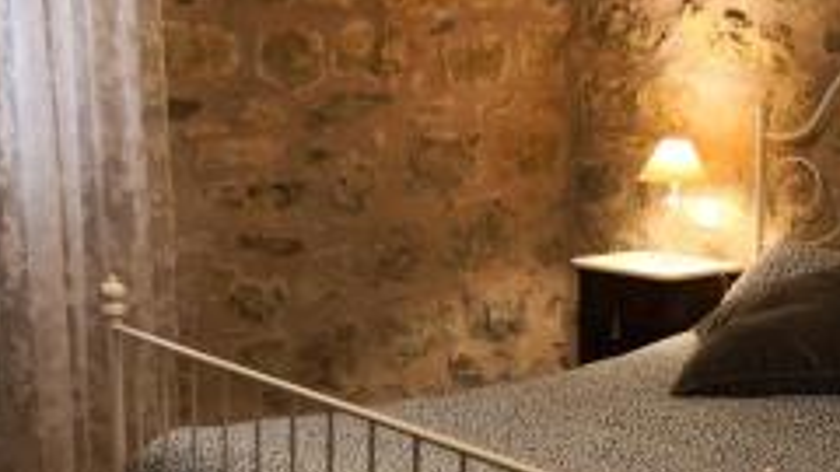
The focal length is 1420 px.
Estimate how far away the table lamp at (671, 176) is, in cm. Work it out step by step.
Opposite edges: (698, 151), (661, 202)
Actual size ≈ 18.5 cm
Apparent size = √((698 - 661)² + (202 - 151)²) = 63 px
Depth = focal length × actual size / apparent size = 1420 × 18.5 / 63 = 417.0 cm
